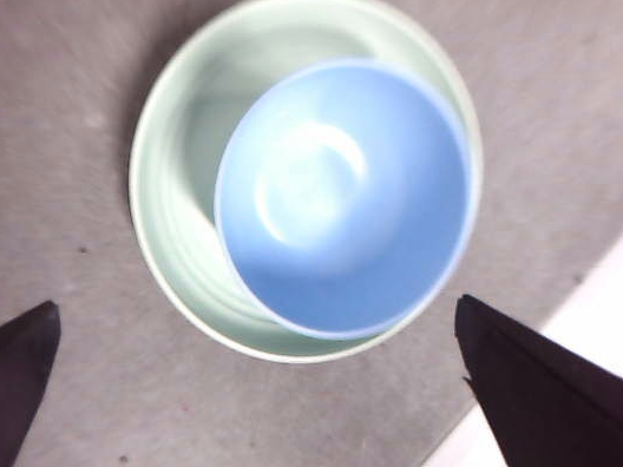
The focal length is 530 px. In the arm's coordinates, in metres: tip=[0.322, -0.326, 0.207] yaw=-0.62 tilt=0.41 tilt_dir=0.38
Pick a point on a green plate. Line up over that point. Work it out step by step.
Green plate: pixel (276, 33)
Where the gripper would land: (190, 233)
Offset right in the picture ≈ 0.046 m
Offset up in the picture ≈ 0.109 m
Picture right, in the arm's axes = (cos(yaw), sin(yaw)) = (cos(-0.62), sin(-0.62)) = (0.814, -0.581)
Picture up, in the arm's axes = (-sin(yaw), cos(yaw)) = (0.581, 0.814)
Move = offset right · picture right + offset up · picture up = 0.046 · (0.814, -0.581) + 0.109 · (0.581, 0.814) = (0.101, 0.062) m
Goal = tip + move = (0.322, -0.326) + (0.101, 0.062) = (0.423, -0.264) m
Length of the move = √(0.101² + 0.062²) = 0.119 m
Lined up before moving (within 0.02 m)? 0.119 ≥ 0.02, so no
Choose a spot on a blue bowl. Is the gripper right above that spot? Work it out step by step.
Blue bowl: pixel (343, 216)
Where the gripper would land: (190, 233)
Offset right in the picture ≈ 0.091 m
Offset up in the picture ≈ 0.007 m
Picture right, in the arm's axes = (cos(yaw), sin(yaw)) = (cos(-0.62), sin(-0.62)) = (0.814, -0.581)
Picture up, in the arm's axes = (-sin(yaw), cos(yaw)) = (0.581, 0.814)
Move = offset right · picture right + offset up · picture up = 0.091 · (0.814, -0.581) + 0.007 · (0.581, 0.814) = (0.078, -0.047) m
Goal = tip + move = (0.322, -0.326) + (0.078, -0.047) = (0.400, -0.373) m
Length of the move = √(0.078² + (-0.047)²) = 0.091 m
Lined up (within 0.02 m)? 0.091 ≥ 0.02, so no
